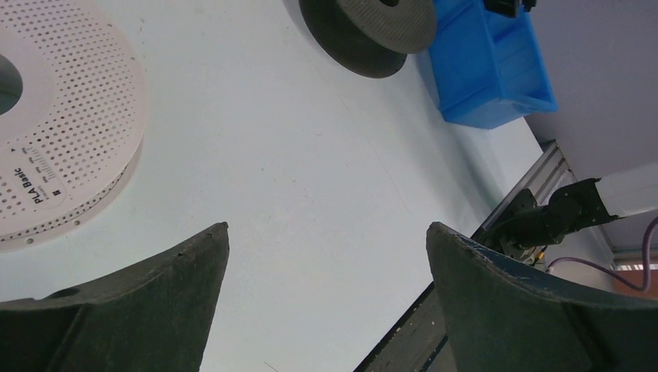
[request] To get the perforated flange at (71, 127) farther from the gripper, should someone slide it left or right in the camera image?
[reply] left
[request] Stitching this image onto the right end of a panorama, would the perforated flange sit nearer the stitch line than the far edge?
[reply] yes
